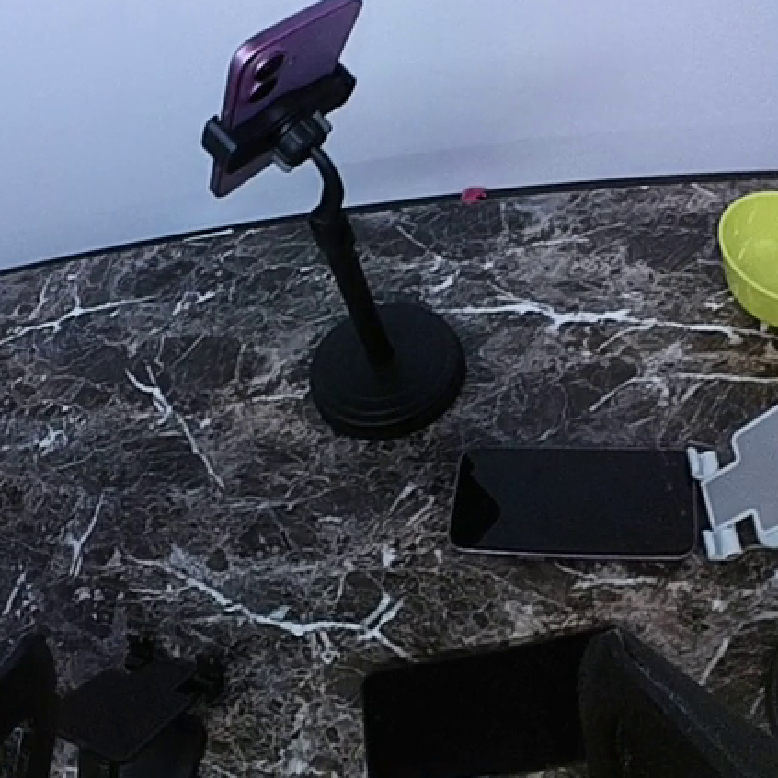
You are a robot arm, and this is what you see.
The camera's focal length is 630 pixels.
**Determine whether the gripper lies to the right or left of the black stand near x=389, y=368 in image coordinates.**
Left

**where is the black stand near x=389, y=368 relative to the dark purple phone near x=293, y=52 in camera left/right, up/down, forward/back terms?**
Right by 6.0 cm, down by 13.8 cm and forward by 18.3 cm

